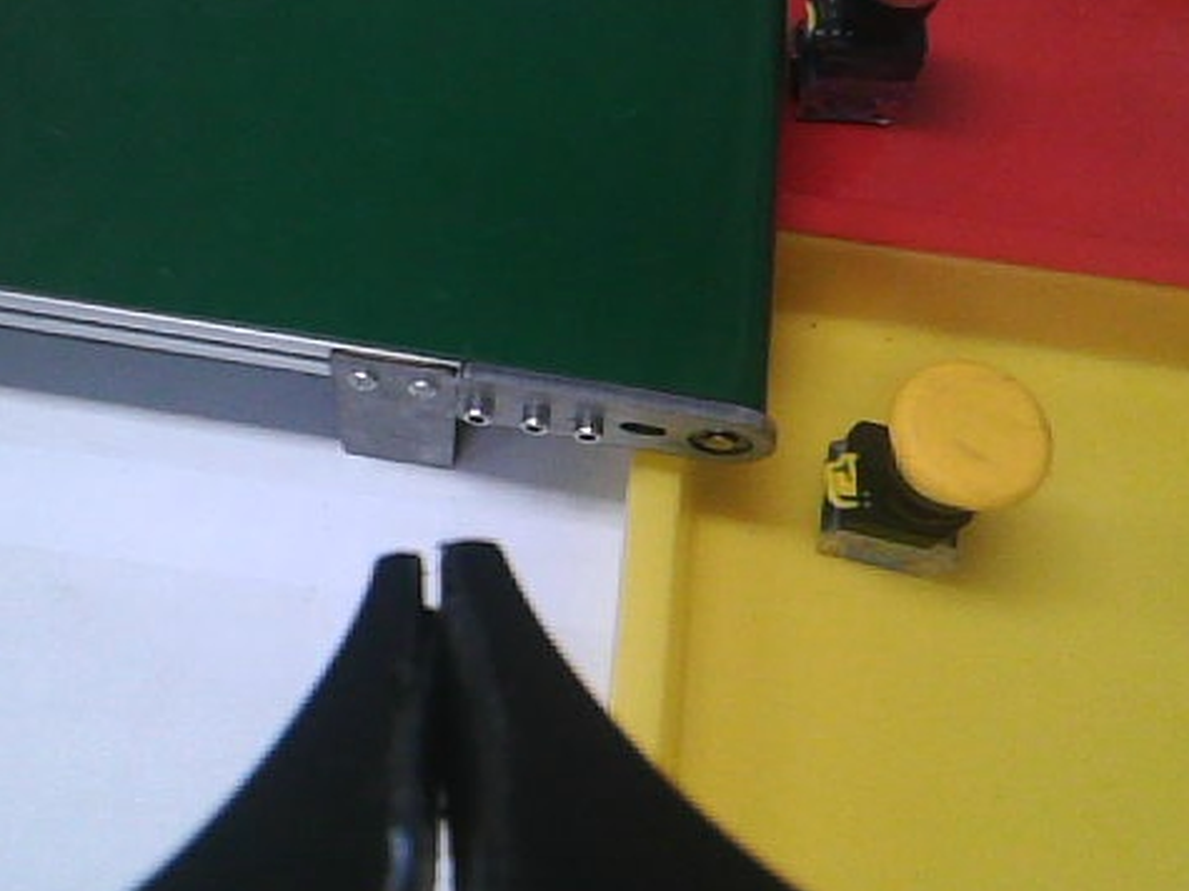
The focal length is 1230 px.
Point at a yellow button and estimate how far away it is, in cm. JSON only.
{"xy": [972, 439], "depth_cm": 29.6}
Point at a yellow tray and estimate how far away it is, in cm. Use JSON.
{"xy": [989, 749], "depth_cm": 33.4}
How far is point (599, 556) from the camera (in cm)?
36.0
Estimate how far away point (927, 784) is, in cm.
33.0
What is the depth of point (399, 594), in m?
0.10
